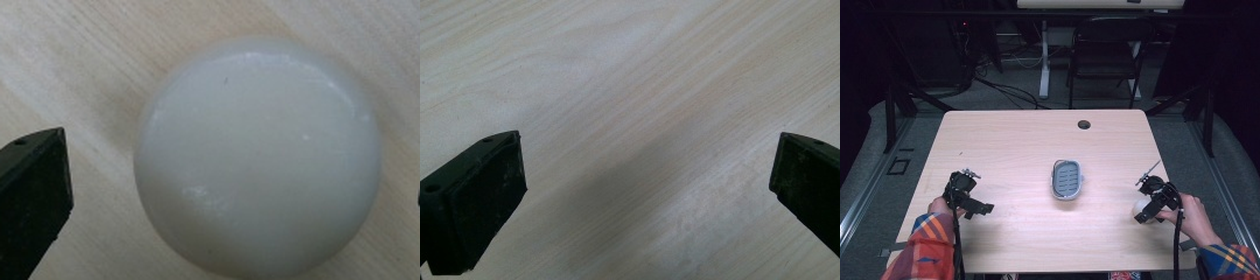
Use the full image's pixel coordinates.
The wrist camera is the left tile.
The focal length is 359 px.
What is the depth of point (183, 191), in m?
0.094
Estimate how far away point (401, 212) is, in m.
0.125
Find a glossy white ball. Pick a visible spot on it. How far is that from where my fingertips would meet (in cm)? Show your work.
Where the fingertips would meet: pixel (240, 137), depth ≈ 11.2 cm
Glossy white ball: pixel (259, 155), depth ≈ 9.1 cm
Ahead = object depth − fingertip depth = 9.1 − 11.2 = -2.1 cm
Right of the fingertips ≈ 0.3 cm
Down from the fingertips ≈ 0.3 cm
Total distance = √(ahead² + right² + down²) = √((-2.1)² + 0.3² + 0.3²) = 2.1 cm
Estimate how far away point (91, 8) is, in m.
0.119
